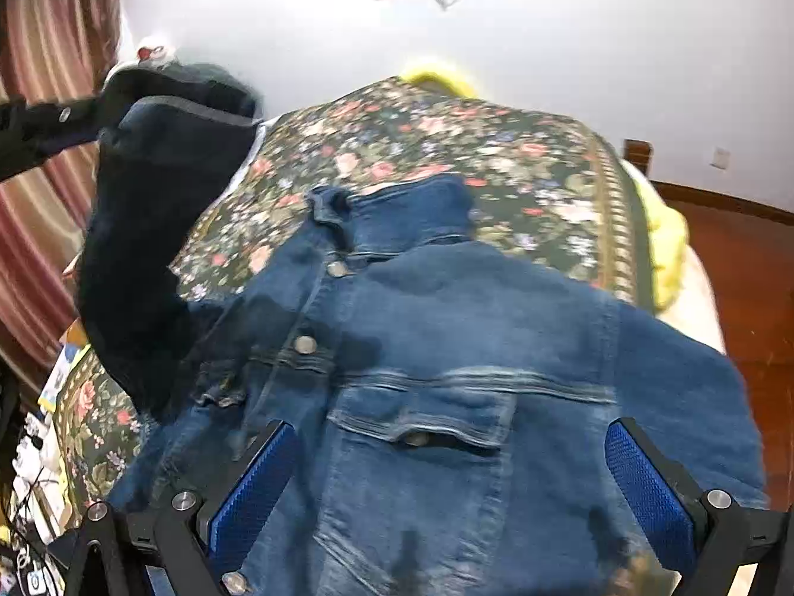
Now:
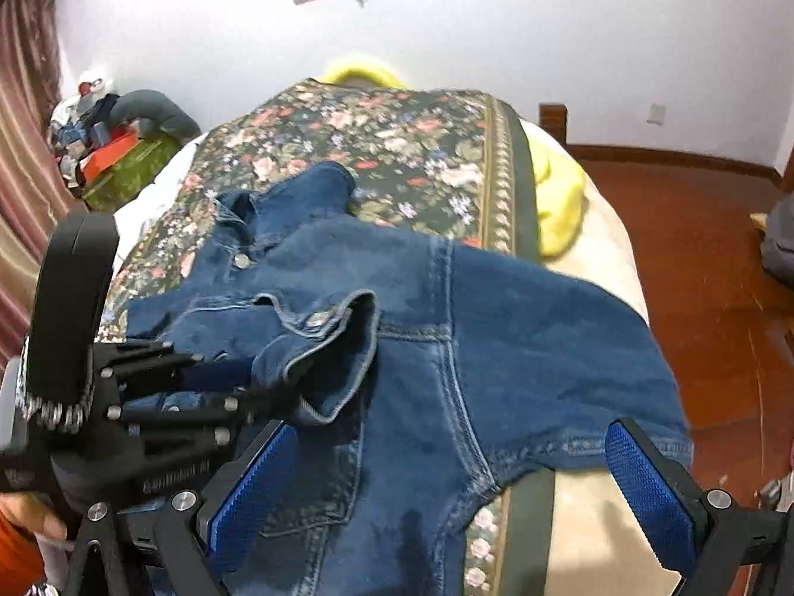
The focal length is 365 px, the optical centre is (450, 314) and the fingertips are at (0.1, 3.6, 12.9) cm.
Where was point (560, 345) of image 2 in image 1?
[693, 412]
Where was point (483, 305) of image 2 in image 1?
[638, 368]
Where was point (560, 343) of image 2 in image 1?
[693, 410]
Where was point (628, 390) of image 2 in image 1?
[735, 456]
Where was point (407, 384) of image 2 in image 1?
[563, 445]
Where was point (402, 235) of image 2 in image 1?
[563, 282]
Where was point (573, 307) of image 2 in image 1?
[701, 374]
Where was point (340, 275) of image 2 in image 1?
[481, 311]
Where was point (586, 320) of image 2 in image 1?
[708, 386]
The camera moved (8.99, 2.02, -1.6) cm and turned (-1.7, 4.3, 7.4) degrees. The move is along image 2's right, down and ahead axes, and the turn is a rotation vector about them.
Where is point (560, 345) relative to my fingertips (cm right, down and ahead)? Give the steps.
Same point in image 1: (693, 412)
Lens distortion: too large to triangulate
Estimated depth ≈ 24.5 cm
Right of the camera ≈ 7.6 cm
Down from the camera ≈ 2.2 cm
Offset = (right, down, depth) - fingertips = (7.6, 2.2, 24.5) - (0.1, 3.6, 12.9) = (7.5, -1.4, 11.6) cm
Is that point where the fingertips would close? no
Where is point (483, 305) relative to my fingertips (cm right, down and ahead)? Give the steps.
Same point in image 1: (638, 368)
Lens distortion: too large to triangulate
Estimated depth ≈ 24.4 cm
Right of the camera = (x - centre x) × depth / focal length = (483 - 450) × 24.4 / 365 = 2.2 cm
Down from the camera = (y - centre y) × depth / focal length = (305 - 314) × 24.4 / 365 = -0.6 cm
Offset = (right, down, depth) - fingertips = (2.2, -0.6, 24.4) - (0.1, 3.6, 12.9) = (2.1, -4.2, 11.5) cm
Is that point where the fingertips would close? no
